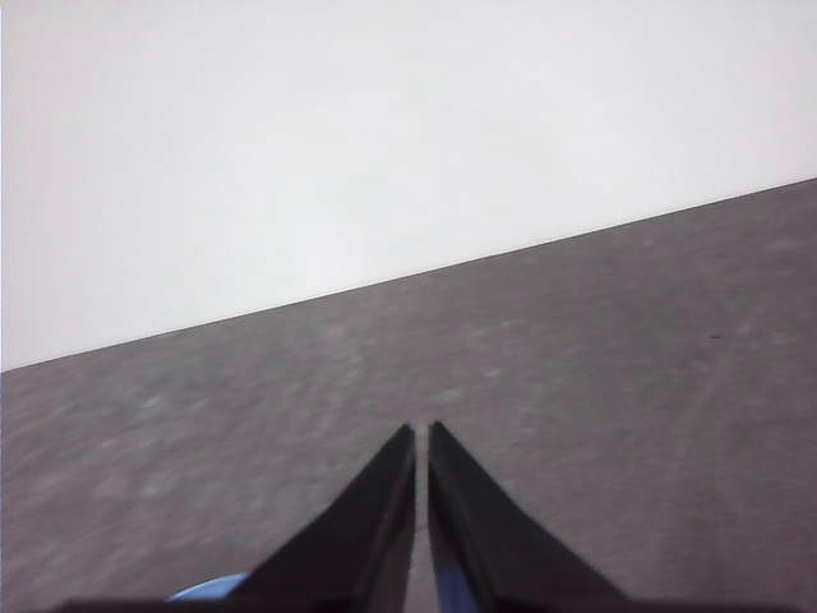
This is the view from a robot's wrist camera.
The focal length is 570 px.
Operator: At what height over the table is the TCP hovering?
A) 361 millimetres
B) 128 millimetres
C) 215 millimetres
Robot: C) 215 millimetres
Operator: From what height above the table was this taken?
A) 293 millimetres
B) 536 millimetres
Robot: A) 293 millimetres
